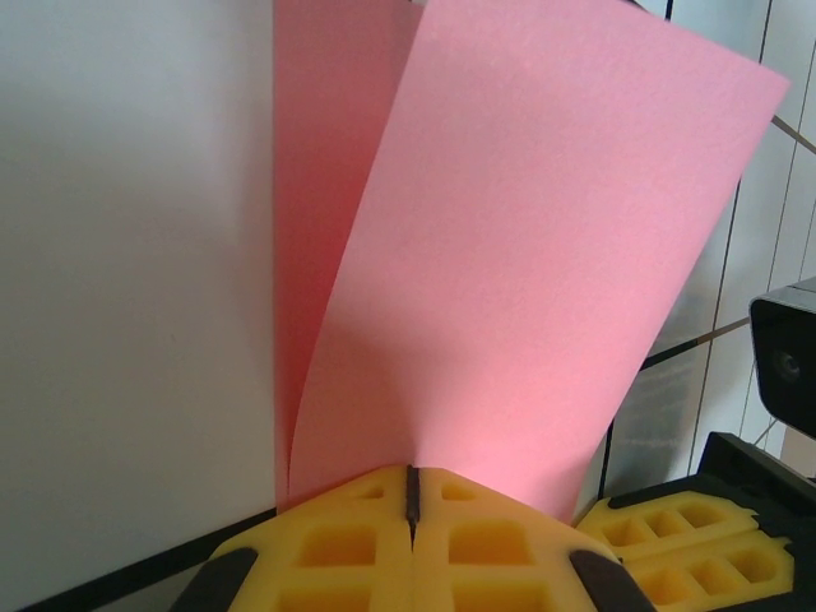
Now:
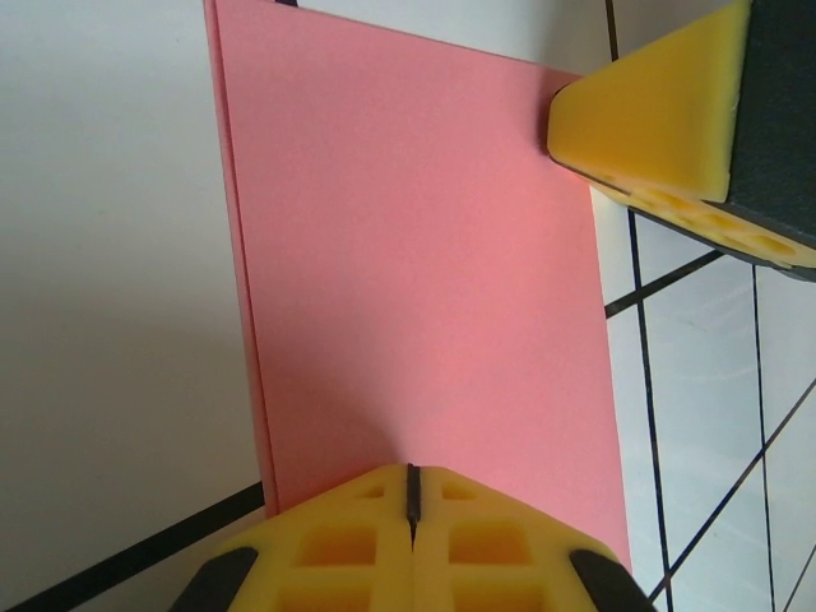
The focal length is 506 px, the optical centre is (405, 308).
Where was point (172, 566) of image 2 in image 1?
[154, 594]
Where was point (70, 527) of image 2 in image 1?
[63, 542]
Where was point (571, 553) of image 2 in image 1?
on the gripper
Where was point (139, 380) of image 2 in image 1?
[171, 395]
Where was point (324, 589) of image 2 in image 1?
on the gripper
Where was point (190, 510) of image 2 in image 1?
[186, 537]
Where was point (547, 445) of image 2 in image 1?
hidden
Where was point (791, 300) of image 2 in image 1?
[726, 398]
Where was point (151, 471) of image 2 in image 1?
[158, 491]
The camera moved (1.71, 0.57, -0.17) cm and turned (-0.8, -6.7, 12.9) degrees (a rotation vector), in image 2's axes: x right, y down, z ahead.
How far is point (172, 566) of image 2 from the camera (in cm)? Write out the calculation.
Same point in image 1: (154, 594)
Lens distortion: small
With the camera's turn undone = (154, 594) rotated by (0.8, 6.7, -12.9) degrees = (290, 613)
Shift in x = 290 - 172 = 118 px
Pixels from centre = 290 - 405 = -115 px
Depth = (focal length · move right - pixels from centre · move ahead) / shift = (506 · 1.71 - (-115) · (-0.17)) / 118 = (865.26 - 19.55) / 118 = 845.71 / 118 = 7.2 cm
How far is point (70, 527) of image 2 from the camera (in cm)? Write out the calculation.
Same point in image 1: (63, 542)
Lens distortion: small
With the camera's turn undone = (63, 542) rotated by (0.8, 6.7, -12.9) degrees = (199, 579)
Shift in x = 199 - 70 = 129 px
Pixels from centre = 199 - 405 = -206 px
Depth = (focal length · move right - pixels from centre · move ahead) / shift = (506 · 1.71 - (-206) · (-0.17)) / 129 = (865.26 - 35.02) / 129 = 830.24 / 129 = 6.4 cm
